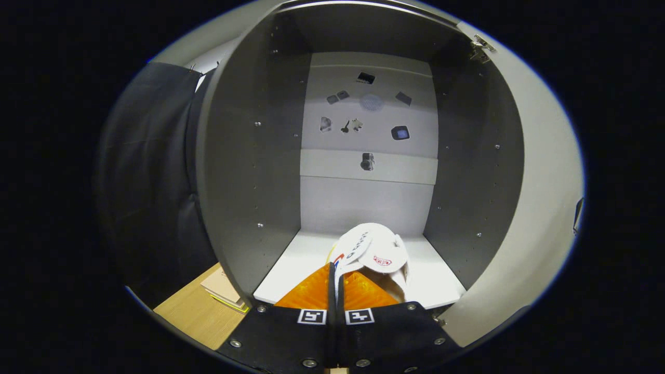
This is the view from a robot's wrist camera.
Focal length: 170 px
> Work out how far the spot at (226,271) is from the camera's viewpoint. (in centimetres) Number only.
14.9
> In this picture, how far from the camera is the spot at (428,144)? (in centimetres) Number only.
35.5
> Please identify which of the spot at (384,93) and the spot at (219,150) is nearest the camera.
spot at (219,150)
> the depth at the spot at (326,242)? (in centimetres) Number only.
37.0
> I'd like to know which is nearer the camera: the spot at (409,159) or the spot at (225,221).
spot at (225,221)
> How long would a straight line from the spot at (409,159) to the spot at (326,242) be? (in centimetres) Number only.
29.2
